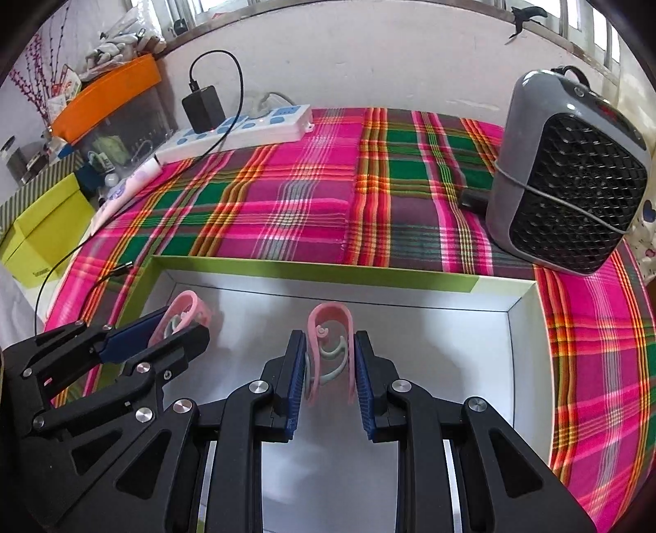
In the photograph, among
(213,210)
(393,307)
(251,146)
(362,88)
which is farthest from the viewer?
(362,88)

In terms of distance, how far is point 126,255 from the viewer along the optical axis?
0.208m

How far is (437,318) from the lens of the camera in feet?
0.433

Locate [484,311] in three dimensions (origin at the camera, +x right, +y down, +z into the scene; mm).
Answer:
(94, 22, 129)

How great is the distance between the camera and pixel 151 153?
1.248ft

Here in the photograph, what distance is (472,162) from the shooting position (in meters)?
0.217

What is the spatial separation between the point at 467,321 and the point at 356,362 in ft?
0.239

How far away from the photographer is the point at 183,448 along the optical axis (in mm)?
47

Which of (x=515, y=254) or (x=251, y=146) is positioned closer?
(x=515, y=254)

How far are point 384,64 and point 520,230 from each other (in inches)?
14.24

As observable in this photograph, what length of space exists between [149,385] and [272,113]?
1.105ft

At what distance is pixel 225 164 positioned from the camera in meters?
0.268

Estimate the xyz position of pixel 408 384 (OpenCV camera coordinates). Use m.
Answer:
(0.028, 0.038, 0.078)

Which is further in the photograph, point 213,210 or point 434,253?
point 213,210

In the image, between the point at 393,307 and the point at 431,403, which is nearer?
the point at 431,403

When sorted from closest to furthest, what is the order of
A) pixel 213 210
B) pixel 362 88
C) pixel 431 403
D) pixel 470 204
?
pixel 431 403 → pixel 470 204 → pixel 213 210 → pixel 362 88

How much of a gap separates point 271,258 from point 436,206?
0.133m

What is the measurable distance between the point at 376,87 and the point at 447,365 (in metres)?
0.426

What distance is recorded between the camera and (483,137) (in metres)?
0.250

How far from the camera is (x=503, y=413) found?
0.312 feet

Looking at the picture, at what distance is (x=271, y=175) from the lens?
23.5 cm

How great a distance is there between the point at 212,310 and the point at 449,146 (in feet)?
0.950

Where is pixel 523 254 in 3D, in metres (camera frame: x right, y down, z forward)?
(0.133, -0.014, 0.132)
